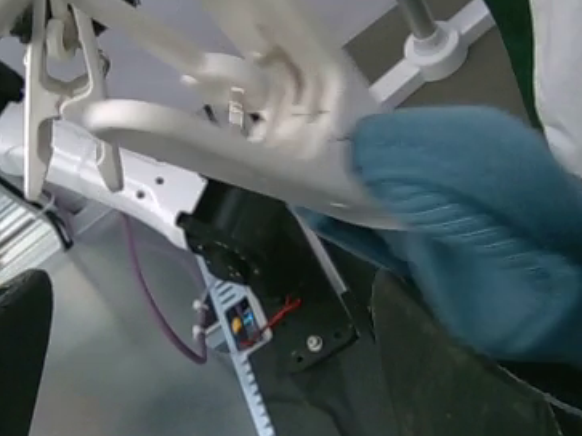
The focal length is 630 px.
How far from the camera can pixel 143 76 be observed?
2.580 ft

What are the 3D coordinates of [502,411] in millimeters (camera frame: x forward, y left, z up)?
(86, -28, -25)

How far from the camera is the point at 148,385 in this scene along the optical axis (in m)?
0.640

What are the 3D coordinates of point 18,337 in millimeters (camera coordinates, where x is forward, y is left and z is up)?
(118, 53, -23)

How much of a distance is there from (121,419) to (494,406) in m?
0.610

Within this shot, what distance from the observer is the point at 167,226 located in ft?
1.677

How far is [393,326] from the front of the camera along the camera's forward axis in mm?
136

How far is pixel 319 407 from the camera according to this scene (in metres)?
0.537

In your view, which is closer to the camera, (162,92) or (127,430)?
(127,430)

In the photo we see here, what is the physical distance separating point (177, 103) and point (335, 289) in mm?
383

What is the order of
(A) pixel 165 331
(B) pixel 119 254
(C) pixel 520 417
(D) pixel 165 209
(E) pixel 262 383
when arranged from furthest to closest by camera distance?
(B) pixel 119 254 > (A) pixel 165 331 > (E) pixel 262 383 > (D) pixel 165 209 > (C) pixel 520 417

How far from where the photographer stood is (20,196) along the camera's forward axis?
0.802 m

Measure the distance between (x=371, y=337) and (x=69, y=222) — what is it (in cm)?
49.0

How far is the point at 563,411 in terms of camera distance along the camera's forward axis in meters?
0.075

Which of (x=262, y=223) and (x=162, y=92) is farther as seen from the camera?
(x=162, y=92)

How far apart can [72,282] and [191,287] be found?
20.1 cm

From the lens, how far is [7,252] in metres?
0.896
